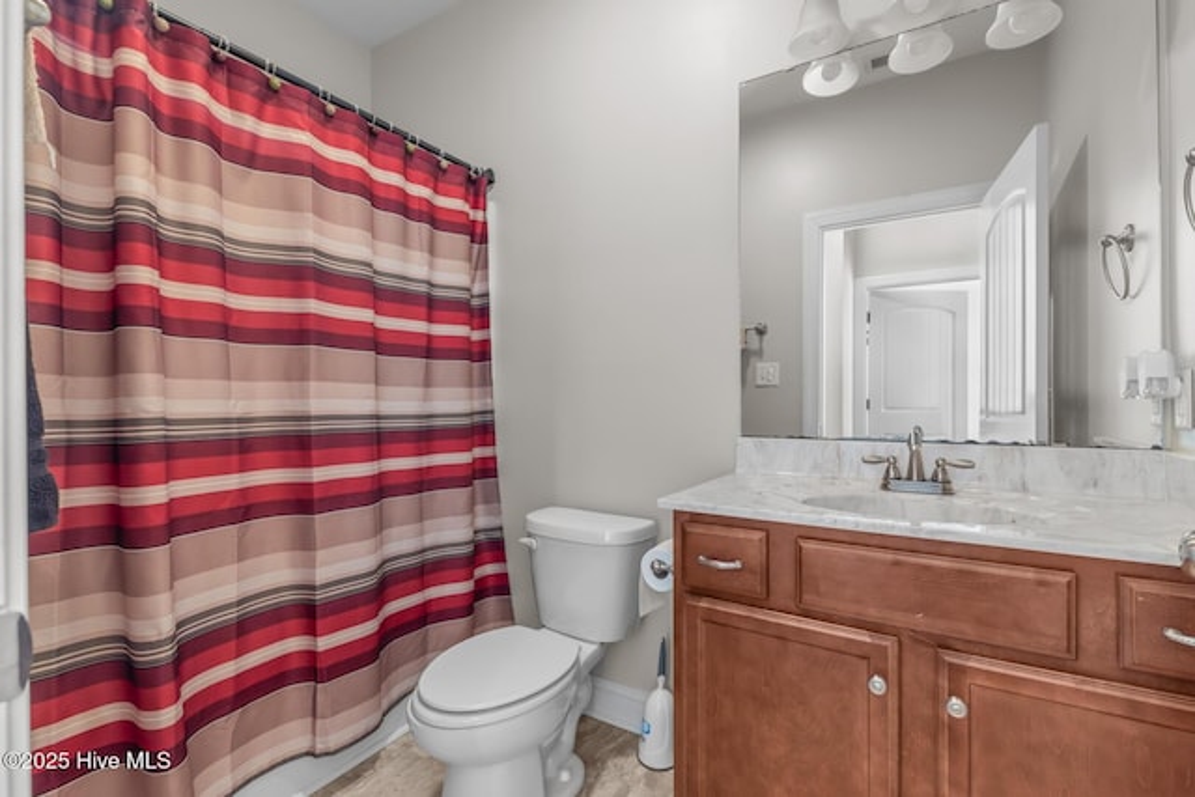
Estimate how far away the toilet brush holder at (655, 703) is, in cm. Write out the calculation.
Edges: (662, 638), (662, 772)
Actual size: about 40.7 cm
Size in pixels = 772 - 638 = 134 px
Focal length: about 570 px
Depth = focal length * actual size / size in pixels = 570 * 40.7 / 134 = 173.1 cm
